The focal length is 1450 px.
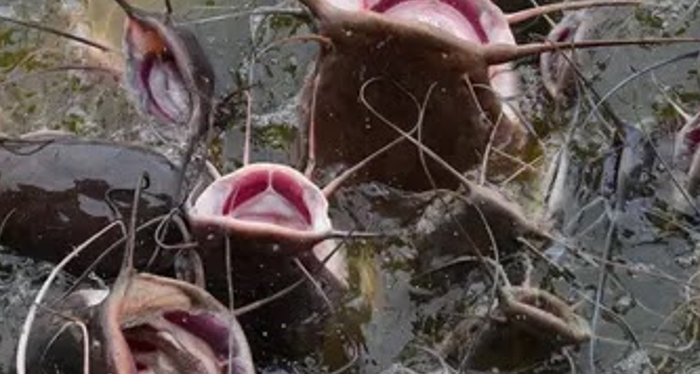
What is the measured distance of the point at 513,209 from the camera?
8.60ft

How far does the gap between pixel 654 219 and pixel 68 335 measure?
3.81 ft

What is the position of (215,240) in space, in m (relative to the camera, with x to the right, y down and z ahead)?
(-0.23, 0.09, 2.44)

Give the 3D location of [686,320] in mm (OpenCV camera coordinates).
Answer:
(614, 244, 2696)

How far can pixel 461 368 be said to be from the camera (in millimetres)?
2468

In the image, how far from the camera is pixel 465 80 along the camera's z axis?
257 cm

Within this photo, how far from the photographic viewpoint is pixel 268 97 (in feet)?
9.90

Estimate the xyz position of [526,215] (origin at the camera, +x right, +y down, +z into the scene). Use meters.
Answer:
(0.33, 0.05, 2.72)

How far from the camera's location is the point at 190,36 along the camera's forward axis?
2.96 m

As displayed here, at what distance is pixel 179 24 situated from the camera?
9.94 feet

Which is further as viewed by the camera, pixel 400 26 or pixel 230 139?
pixel 230 139

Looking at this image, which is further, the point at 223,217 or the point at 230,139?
the point at 230,139

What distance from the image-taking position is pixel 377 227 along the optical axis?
275cm

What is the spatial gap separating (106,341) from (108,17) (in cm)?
104

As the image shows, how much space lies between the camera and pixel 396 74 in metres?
2.58

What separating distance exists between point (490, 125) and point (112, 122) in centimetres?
79

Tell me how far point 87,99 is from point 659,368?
4.13 feet

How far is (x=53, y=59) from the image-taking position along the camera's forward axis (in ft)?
10.1

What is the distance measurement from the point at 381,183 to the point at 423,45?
0.34 m

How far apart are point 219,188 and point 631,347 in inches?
31.5
